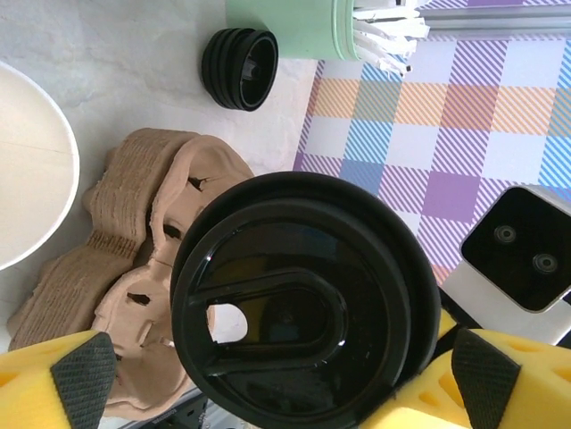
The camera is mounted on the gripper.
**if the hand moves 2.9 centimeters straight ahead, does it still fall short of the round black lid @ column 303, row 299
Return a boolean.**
false

